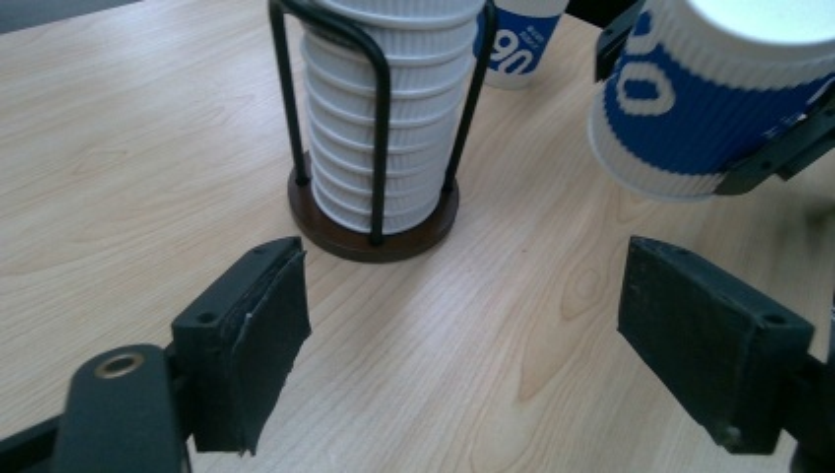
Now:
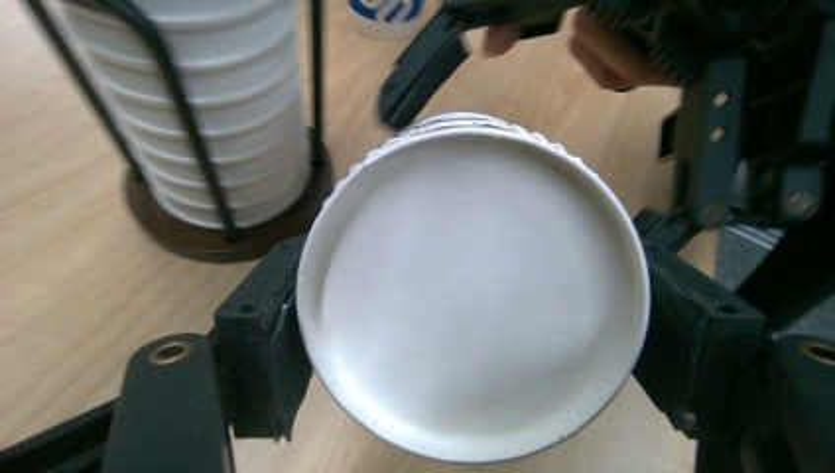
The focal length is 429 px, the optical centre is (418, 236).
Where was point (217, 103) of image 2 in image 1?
[403, 124]
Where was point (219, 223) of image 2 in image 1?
[367, 227]
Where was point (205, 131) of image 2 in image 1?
[388, 146]
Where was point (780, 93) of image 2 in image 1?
out of view
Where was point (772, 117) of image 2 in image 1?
out of view
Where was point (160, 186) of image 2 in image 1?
[325, 189]
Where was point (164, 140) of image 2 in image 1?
[349, 151]
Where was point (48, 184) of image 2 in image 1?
[227, 180]
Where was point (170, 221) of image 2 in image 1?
[325, 221]
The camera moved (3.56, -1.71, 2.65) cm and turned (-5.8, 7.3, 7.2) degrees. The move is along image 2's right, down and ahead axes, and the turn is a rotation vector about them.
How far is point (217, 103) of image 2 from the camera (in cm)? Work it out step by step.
Match in image 1: (403, 124)
Lens distortion: small
Corrected for the turn = (403, 124) rotated by (5.8, -7.3, -7.2) degrees = (329, 81)
Parallax in x = 329 - 217 = 112 px
Pixels from centre = 329 - 418 = -89 px
Depth = (focal length * move right - pixels from centre * move ahead) / parallax = (429 * 3.56 - (-89) * 2.65) / 112 = (1527.24 - (-235.85)) / 112 = 1763.09 / 112 = 15.7 cm
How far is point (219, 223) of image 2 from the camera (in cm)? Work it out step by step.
Match in image 1: (367, 227)
Lens distortion: small
Corrected for the turn = (367, 227) rotated by (5.8, -7.3, -7.2) degrees = (306, 193)
Parallax in x = 306 - 219 = 87 px
Pixels from centre = 306 - 418 = -112 px
Depth = (focal length * move right - pixels from centre * move ahead) / parallax = (429 * 3.56 - (-112) * 2.65) / 87 = (1527.24 - (-296.8)) / 87 = 1824.04 / 87 = 21.0 cm
